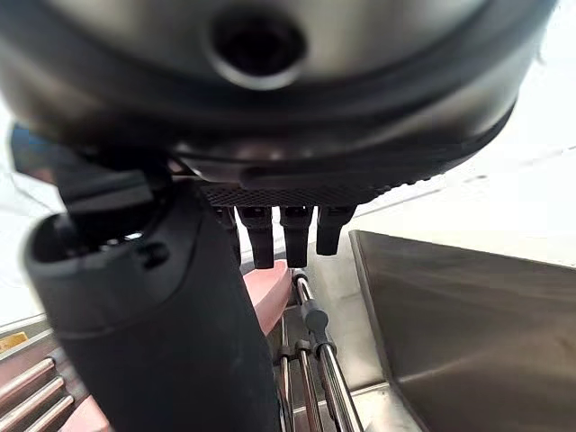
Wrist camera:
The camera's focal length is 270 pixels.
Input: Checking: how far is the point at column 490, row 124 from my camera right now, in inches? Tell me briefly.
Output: About 2.6 inches.
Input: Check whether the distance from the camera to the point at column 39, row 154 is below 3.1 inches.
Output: yes
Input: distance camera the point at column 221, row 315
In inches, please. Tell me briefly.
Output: It's 2.6 inches away.
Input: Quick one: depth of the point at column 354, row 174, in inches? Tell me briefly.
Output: That's 2.7 inches.
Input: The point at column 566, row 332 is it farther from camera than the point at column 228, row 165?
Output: yes
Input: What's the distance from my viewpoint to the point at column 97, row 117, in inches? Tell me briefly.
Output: Depth: 2.1 inches.
